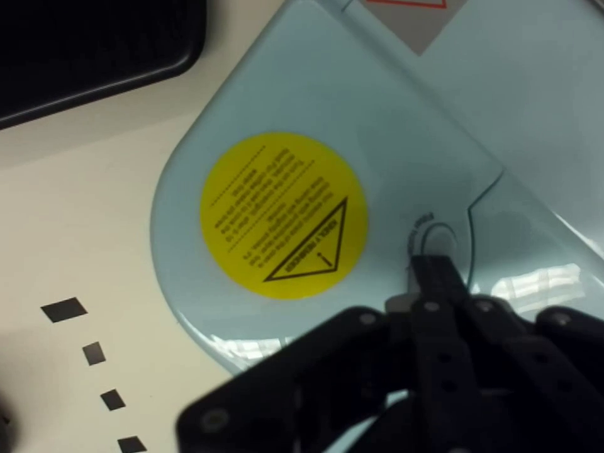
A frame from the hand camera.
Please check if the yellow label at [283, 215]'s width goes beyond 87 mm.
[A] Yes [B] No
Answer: [B] No
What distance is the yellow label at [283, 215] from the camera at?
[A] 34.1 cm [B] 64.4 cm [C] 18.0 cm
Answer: [C] 18.0 cm
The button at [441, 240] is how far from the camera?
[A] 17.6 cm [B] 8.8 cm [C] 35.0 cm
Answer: [A] 17.6 cm
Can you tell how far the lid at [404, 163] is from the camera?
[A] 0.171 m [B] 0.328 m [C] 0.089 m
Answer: [A] 0.171 m
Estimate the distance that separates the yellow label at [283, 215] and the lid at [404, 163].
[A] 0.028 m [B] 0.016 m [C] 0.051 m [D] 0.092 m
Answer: [C] 0.051 m
